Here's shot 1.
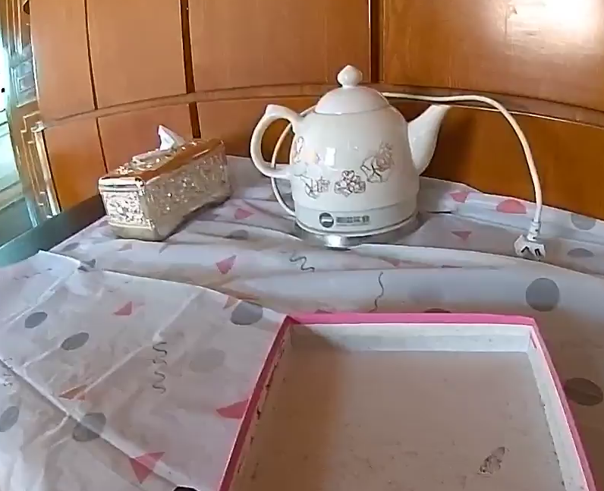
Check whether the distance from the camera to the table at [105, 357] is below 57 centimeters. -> yep
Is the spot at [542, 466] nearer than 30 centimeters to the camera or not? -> yep
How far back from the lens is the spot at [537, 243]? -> 43.4 centimeters
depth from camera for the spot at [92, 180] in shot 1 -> 119.7 centimeters
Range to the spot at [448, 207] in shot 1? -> 57.5 centimeters
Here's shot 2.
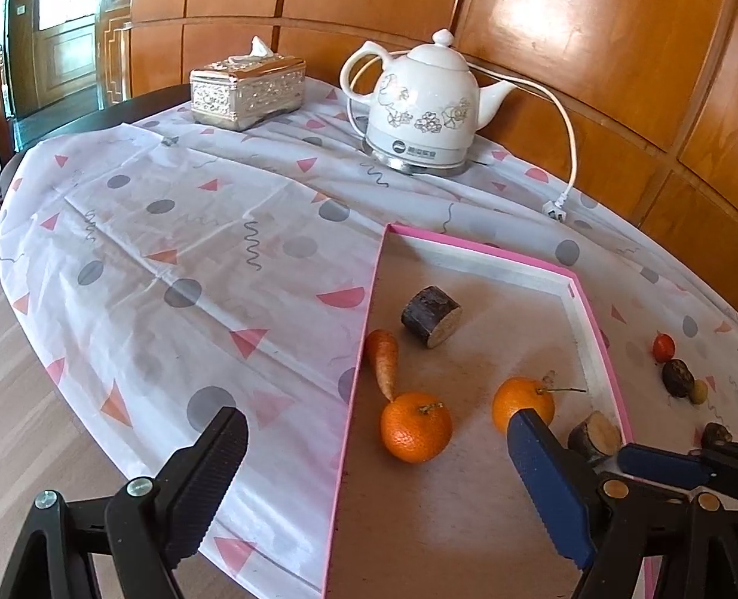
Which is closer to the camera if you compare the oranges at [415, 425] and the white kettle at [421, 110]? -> the oranges
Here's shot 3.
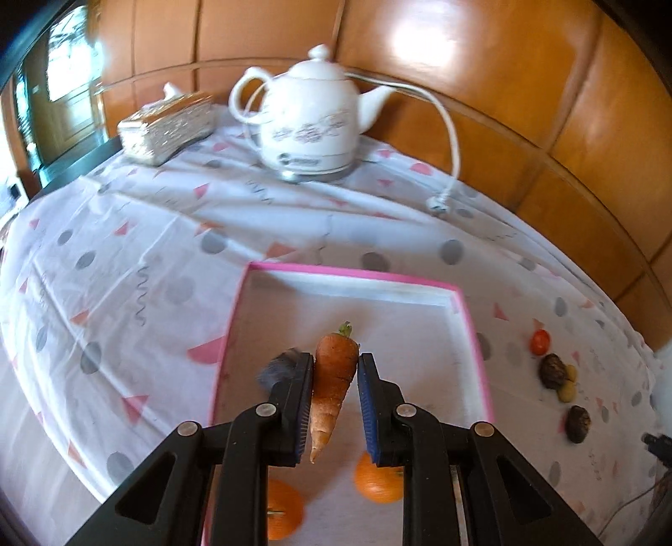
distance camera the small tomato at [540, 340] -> 22.4 centimeters
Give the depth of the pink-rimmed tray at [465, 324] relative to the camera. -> 19.9 centimeters
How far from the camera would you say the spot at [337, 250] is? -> 26.3 centimeters
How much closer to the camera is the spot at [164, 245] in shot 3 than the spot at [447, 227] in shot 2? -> 14.8 centimeters
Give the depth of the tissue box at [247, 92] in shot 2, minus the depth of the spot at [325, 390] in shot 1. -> 15.9 centimeters
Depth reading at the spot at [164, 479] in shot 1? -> 25.5 centimeters
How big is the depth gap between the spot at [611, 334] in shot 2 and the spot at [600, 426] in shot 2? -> 11.3 centimeters
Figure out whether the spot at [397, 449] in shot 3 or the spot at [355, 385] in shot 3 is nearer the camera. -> the spot at [397, 449] in shot 3
